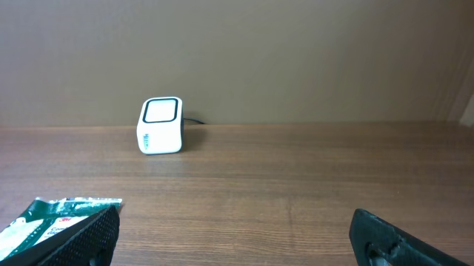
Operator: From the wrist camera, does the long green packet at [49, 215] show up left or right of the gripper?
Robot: left
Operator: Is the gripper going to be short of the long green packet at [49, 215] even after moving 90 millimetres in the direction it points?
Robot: yes
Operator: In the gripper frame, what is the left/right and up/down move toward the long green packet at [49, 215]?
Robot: left 274 millimetres; down 186 millimetres
